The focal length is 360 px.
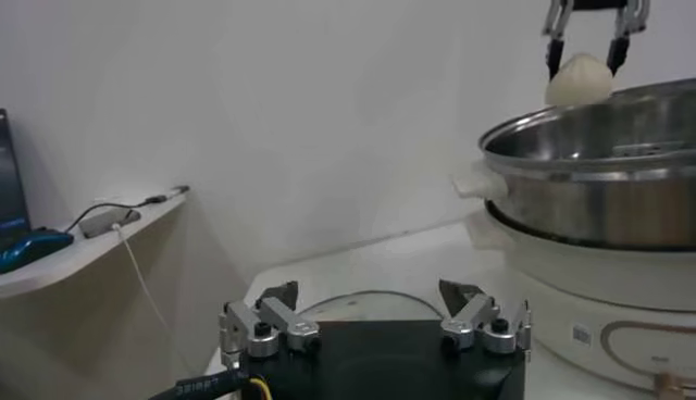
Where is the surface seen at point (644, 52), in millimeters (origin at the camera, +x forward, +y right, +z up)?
(638, 528, 272)

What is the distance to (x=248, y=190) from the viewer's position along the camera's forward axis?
737mm

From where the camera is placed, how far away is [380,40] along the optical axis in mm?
644

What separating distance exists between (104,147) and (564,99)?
80.6 cm

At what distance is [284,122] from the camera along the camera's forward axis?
69.3 cm

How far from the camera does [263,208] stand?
29.43 inches

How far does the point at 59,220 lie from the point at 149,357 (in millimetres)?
383

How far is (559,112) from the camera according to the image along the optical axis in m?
0.47

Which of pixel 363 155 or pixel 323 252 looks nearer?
pixel 363 155

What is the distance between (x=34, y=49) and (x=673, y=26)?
1.16 m

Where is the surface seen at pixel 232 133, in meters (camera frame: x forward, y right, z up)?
(0.702, -0.235, 0.138)

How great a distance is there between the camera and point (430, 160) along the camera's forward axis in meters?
0.71

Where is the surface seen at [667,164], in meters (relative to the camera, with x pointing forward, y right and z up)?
(0.233, 0.209, 0.026)

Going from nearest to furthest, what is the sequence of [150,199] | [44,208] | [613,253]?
[613,253], [150,199], [44,208]

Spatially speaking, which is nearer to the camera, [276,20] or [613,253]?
[613,253]

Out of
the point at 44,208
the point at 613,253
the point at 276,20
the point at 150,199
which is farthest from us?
the point at 44,208

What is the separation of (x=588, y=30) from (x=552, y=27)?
0.32 meters

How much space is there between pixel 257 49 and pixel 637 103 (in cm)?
59.2

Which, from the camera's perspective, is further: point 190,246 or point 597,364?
point 190,246

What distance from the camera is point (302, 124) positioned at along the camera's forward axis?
69.4 cm

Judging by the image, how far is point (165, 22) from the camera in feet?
2.11

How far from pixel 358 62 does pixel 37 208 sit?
743 mm

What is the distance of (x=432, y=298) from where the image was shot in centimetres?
52.4
